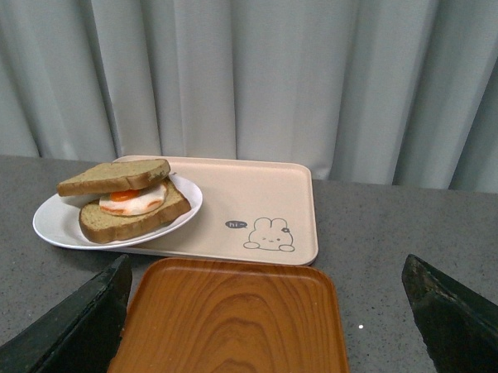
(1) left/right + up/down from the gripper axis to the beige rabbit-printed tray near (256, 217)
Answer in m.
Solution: Move the gripper 0.024 meters to the right and 0.215 meters down.
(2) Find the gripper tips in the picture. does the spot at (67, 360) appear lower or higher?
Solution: In the picture, the spot at (67, 360) appears lower than the gripper tips.
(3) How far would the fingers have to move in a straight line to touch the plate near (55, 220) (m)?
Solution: The gap is 0.431 meters.
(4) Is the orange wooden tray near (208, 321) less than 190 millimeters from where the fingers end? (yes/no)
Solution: No
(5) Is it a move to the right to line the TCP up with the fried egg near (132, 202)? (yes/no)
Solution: No
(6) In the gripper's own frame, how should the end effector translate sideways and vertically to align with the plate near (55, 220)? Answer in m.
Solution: The in-plane displacement from the gripper axis to the plate near (55, 220) amounts to 0.254 meters to the left and 0.193 meters down.
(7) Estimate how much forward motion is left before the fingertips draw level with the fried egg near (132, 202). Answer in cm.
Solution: The fried egg near (132, 202): 28.0 centimeters.
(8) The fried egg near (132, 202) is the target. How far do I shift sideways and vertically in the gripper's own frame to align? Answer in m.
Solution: The alignment correction needed for the fried egg near (132, 202) in gripper coordinates is 0.138 meters to the left and 0.156 meters down.
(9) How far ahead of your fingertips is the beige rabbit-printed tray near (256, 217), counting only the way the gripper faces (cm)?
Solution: 33.0 centimeters in the pointing direction.
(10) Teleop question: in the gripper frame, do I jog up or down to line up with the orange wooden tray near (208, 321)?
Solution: To aim directly at the orange wooden tray near (208, 321), the end effector must shift, in its own frame, down.
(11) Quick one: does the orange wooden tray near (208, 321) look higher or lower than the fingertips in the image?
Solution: The orange wooden tray near (208, 321) is lower in the image.
